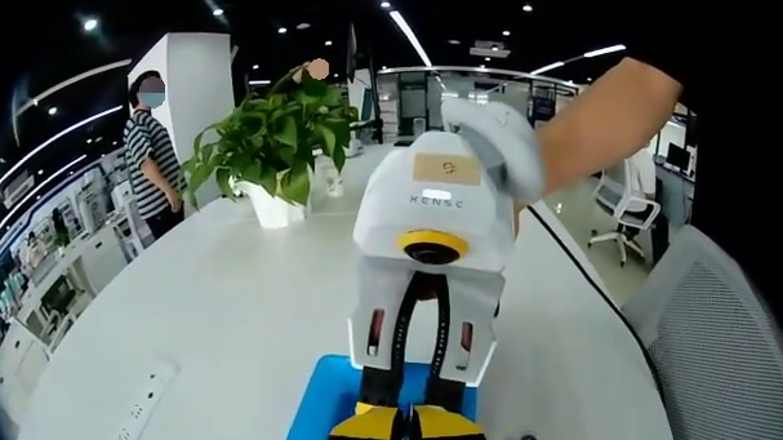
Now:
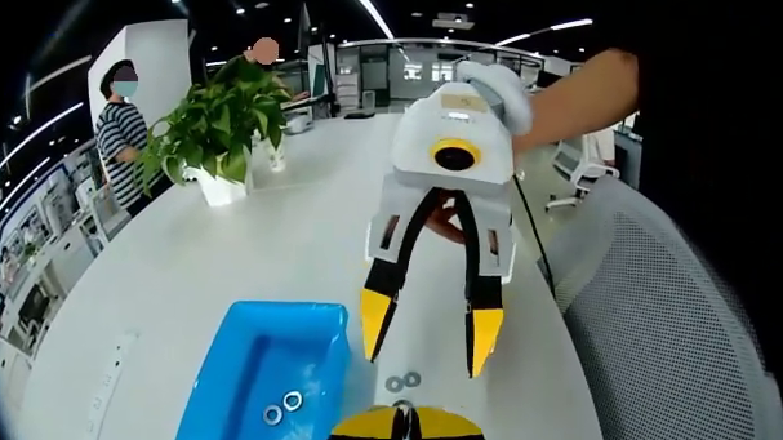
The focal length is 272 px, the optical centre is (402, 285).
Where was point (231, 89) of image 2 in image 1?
[292, 102]
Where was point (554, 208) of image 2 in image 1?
[596, 243]
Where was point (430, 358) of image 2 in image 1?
[542, 417]
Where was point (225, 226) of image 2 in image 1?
[279, 251]
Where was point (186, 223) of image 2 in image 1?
[234, 243]
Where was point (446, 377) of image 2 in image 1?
[559, 436]
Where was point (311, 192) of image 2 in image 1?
hidden
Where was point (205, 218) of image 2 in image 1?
[256, 240]
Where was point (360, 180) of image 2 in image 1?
hidden
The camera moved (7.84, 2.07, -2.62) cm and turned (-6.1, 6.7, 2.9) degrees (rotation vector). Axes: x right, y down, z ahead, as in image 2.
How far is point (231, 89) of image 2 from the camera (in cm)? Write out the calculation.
Match in image 1: (292, 102)
Lens distortion: too large to triangulate
Depth ≈ 37.5 cm
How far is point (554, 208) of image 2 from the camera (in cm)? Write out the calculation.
Match in image 1: (596, 243)
Lens distortion: too large to triangulate
Depth ≈ 201.4 cm
